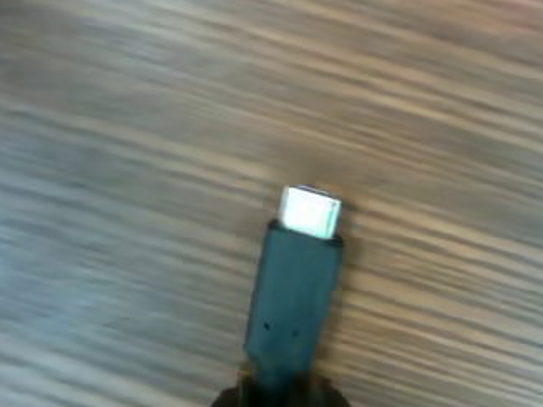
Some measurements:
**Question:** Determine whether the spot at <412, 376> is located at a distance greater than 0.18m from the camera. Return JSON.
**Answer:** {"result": false}

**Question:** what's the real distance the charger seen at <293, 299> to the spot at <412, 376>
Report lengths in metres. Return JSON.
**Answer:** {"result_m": 0.026}

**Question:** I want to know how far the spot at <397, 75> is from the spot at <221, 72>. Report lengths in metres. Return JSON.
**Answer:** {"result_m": 0.026}

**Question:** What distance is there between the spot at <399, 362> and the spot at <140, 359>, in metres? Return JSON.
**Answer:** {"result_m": 0.046}

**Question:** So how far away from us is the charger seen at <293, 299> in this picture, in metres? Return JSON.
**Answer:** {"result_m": 0.086}

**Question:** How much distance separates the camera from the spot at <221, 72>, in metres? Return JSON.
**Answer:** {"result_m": 0.081}

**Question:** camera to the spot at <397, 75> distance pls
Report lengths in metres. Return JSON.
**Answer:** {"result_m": 0.079}

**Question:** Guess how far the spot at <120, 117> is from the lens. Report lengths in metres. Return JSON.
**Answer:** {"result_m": 0.085}

